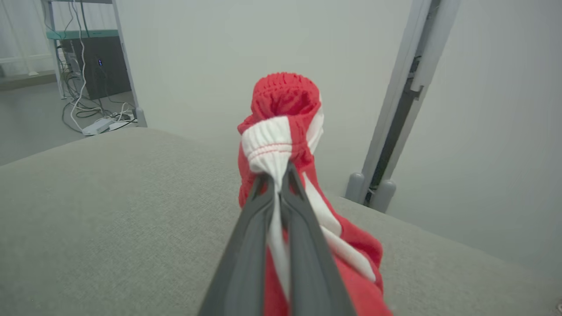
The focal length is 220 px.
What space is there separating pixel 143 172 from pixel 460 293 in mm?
459

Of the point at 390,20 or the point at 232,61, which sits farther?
the point at 232,61

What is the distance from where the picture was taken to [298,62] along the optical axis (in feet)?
1.900

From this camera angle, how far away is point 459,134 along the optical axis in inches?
18.90

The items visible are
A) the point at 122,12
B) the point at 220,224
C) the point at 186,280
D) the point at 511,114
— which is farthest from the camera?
the point at 122,12

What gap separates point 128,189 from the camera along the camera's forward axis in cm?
31.2

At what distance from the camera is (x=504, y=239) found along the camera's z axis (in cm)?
52.7

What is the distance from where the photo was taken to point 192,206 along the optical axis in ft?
0.957

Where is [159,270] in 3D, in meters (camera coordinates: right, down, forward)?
(-0.119, 0.096, 0.209)

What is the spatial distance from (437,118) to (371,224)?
0.370 m

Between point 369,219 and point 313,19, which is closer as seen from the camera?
point 369,219

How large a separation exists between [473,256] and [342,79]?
457 millimetres

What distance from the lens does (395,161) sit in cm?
58.5

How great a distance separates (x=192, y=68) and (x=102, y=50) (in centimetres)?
119.0

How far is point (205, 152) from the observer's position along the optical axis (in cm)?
44.1

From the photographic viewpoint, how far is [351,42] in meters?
0.499

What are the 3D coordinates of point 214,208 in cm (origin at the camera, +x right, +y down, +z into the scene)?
(-8.9, 4.7, 29.2)

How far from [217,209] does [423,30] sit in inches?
21.40

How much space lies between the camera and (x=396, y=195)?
0.628 meters

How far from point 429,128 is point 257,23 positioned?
53.3cm

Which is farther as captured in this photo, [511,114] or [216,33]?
[216,33]

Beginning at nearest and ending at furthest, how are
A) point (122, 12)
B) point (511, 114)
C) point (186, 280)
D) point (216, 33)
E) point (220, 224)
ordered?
1. point (186, 280)
2. point (220, 224)
3. point (511, 114)
4. point (216, 33)
5. point (122, 12)

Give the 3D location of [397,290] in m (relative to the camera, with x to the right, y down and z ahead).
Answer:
(0.118, 0.117, 0.209)
